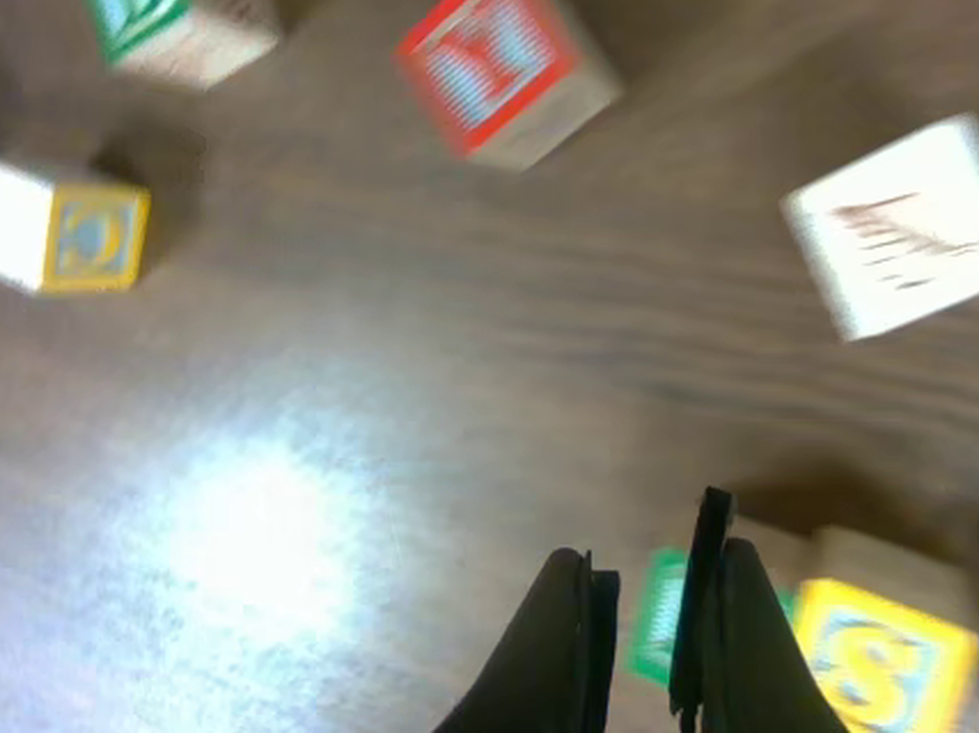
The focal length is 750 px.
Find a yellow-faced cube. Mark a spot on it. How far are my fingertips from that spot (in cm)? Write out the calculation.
Where the fingertips would meet: pixel (601, 591), depth ≈ 9.5 cm
Yellow-faced cube: pixel (56, 221), depth ≈ 20.2 cm
Forward = object depth - fingertip depth = 20.2 - 9.5 = 10.7 cm
Right of the fingertips ≈ -15.0 cm
Down from the fingertips ≈ -6.2 cm
Distance = √(forward² + right² + down²) = √(10.7² + (-15.0)² + (-6.2)²) = 19.4 cm
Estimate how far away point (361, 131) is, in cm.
20.1
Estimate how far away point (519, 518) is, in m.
0.195
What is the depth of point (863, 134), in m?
0.161
